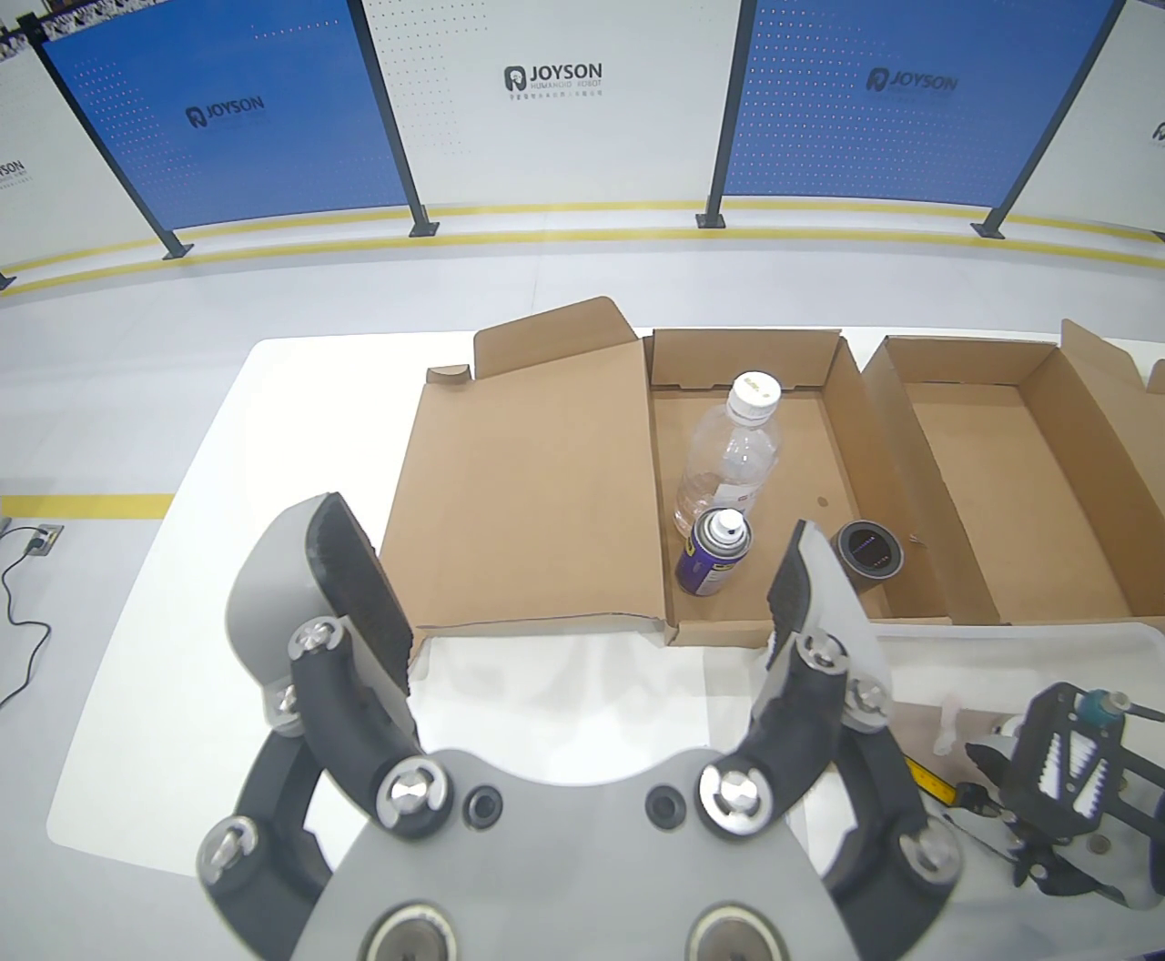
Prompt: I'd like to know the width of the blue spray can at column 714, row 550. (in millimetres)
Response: 44

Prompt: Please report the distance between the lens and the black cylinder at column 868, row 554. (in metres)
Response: 0.35

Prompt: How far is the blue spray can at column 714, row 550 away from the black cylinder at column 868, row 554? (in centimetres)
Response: 14

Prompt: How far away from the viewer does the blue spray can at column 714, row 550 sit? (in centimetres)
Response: 32

